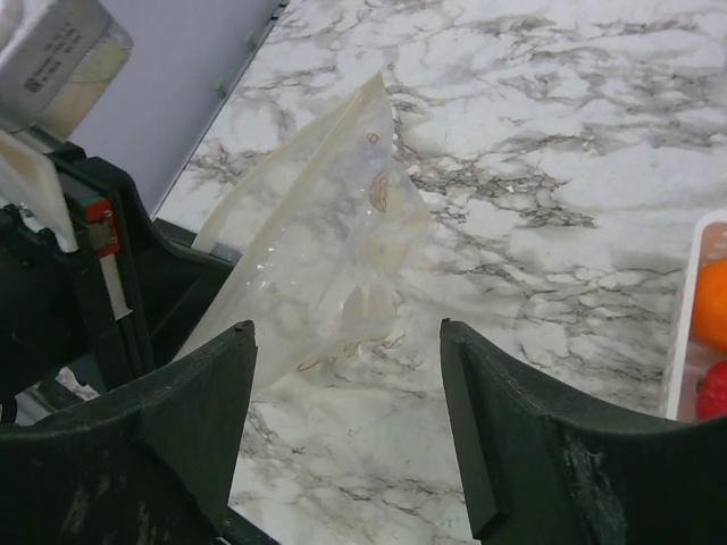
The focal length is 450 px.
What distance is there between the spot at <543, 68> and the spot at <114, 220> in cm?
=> Just about 50.6 centimetres.
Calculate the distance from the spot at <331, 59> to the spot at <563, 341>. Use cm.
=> Approximately 49.8 centimetres.
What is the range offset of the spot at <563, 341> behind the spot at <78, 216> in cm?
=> It's 24.5 centimetres deeper.
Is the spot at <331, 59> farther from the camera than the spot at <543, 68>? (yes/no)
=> yes
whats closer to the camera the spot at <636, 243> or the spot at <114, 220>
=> The nearer one is the spot at <114, 220>.
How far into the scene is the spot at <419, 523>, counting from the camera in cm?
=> Looks like 36.4 centimetres.
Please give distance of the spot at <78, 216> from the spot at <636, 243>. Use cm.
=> Roughly 41.7 centimetres.
